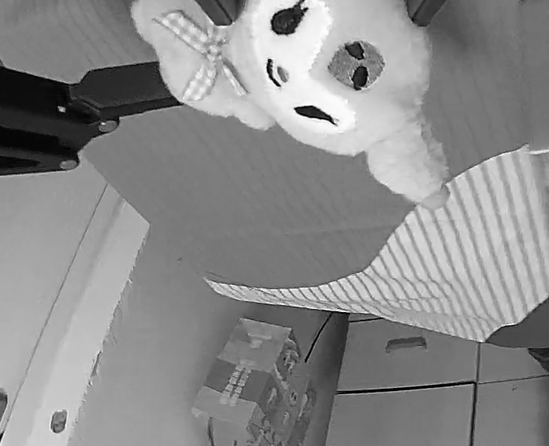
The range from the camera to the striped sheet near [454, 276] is 483 mm.
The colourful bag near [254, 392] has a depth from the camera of 902 mm.
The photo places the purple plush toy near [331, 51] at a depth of 154 mm.
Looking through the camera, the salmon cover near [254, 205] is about 488 mm away.
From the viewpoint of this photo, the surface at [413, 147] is 176 mm away.
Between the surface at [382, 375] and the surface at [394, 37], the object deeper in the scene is the surface at [382, 375].
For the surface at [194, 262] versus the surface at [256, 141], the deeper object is the surface at [194, 262].
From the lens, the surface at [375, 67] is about 158 mm away.
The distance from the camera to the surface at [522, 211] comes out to 402 mm.
